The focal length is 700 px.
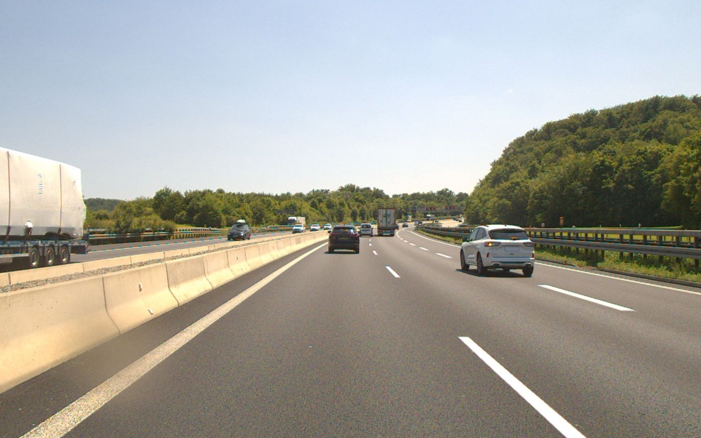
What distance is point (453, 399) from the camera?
20.7 ft

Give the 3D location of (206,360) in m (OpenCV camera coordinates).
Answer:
(-1.62, 1.52, 7.85)

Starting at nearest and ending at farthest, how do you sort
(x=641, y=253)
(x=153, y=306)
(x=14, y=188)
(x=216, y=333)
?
(x=216, y=333), (x=153, y=306), (x=14, y=188), (x=641, y=253)

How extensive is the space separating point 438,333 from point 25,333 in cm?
548

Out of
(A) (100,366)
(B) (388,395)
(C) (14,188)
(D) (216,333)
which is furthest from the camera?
(C) (14,188)

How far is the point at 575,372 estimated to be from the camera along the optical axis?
7485 millimetres

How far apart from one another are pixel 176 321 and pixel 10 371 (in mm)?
4654

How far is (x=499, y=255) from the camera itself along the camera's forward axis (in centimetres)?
2198

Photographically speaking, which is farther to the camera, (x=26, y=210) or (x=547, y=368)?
(x=26, y=210)

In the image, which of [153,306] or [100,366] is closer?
[100,366]

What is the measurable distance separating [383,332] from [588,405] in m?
4.19

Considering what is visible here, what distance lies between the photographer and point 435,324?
36.0ft

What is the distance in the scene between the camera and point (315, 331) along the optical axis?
1016 centimetres

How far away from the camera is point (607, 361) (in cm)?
815

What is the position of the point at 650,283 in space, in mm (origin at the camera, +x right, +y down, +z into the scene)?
(8725, 1788, 20259)

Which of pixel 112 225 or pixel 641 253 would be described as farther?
pixel 112 225

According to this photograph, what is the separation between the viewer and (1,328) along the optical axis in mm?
6633

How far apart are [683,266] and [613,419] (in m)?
18.9

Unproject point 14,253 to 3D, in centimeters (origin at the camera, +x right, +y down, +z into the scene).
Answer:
(-1163, 115, 2415)

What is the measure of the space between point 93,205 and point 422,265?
1483cm

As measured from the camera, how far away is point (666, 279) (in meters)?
22.7

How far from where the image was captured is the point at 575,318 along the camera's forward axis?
39.8ft

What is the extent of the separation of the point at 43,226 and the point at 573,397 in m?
23.8
